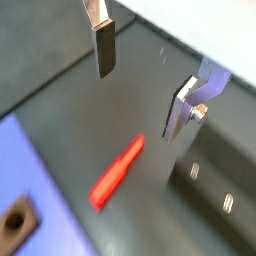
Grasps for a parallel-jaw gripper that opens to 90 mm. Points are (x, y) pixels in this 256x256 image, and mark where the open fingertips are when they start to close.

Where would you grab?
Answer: [[111, 161], [130, 183]]

